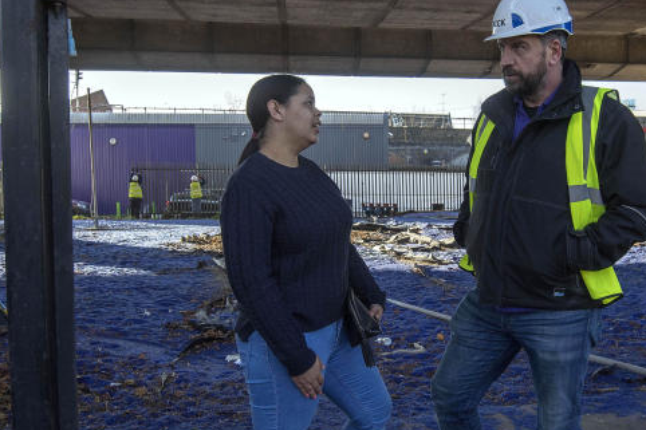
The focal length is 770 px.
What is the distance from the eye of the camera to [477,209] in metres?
3.32

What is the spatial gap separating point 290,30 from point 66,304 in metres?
15.9

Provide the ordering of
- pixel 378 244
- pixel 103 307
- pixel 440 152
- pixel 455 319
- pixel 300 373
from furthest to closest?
pixel 440 152 > pixel 378 244 > pixel 103 307 > pixel 455 319 > pixel 300 373

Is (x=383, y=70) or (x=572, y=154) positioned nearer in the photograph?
(x=572, y=154)

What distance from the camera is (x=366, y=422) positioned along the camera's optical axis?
3240 mm

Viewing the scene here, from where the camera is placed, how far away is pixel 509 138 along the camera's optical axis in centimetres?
320

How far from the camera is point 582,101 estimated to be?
2.99 metres

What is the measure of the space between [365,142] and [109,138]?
11.4m

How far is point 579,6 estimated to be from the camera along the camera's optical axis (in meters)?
13.6

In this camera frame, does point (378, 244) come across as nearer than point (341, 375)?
No

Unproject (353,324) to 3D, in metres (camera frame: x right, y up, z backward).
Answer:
(0.13, -0.45, -3.14)

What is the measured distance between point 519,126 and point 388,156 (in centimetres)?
3373

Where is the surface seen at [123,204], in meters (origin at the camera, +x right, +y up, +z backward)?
(-8.37, 0.44, -33.55)

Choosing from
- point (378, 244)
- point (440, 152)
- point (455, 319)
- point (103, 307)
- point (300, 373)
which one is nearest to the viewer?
point (300, 373)

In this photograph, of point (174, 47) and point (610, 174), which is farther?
point (174, 47)

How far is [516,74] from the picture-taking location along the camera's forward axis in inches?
120

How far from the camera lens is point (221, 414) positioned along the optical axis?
5.51m

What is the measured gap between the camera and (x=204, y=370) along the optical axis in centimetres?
676

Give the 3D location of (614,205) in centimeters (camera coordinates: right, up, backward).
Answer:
(115, 4, -294)

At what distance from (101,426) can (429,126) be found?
41.7 m

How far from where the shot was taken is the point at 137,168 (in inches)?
1268

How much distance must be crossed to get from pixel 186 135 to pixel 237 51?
1790 centimetres

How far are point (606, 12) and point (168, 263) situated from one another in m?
9.47
